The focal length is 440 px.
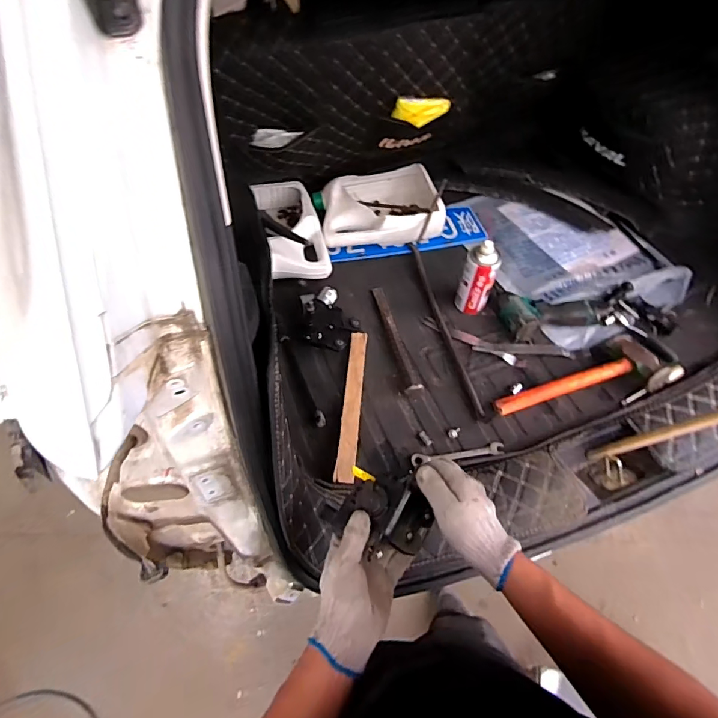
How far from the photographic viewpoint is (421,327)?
37.92 inches

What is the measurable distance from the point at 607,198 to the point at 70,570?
1.89m

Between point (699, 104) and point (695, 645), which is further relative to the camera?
point (695, 645)

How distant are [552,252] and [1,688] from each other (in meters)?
1.89

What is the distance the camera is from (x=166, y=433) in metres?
0.44

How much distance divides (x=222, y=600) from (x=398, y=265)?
1150 mm

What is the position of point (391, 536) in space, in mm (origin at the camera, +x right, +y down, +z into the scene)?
(35, 202, 526)

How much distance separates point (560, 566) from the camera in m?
1.43

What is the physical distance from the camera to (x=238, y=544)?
597 millimetres

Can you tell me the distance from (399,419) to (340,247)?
452 millimetres

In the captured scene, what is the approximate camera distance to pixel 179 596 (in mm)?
1433

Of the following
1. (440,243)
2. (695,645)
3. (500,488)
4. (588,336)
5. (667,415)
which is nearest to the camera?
(500,488)

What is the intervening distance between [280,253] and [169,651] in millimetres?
1271

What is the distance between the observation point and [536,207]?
1160 mm

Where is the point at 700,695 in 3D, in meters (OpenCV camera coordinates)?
(0.281, 0.277, 0.411)

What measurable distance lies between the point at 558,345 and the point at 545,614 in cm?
61.4

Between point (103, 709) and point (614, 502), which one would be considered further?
point (103, 709)

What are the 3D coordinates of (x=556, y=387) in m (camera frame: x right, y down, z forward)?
(0.371, 0.051, 0.872)

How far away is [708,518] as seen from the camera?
1.49 meters

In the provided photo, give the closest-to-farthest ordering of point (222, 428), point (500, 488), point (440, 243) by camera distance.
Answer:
1. point (222, 428)
2. point (500, 488)
3. point (440, 243)

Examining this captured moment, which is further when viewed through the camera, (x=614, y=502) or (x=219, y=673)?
(x=219, y=673)

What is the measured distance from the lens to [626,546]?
147.0 centimetres

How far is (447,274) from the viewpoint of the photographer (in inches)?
40.98
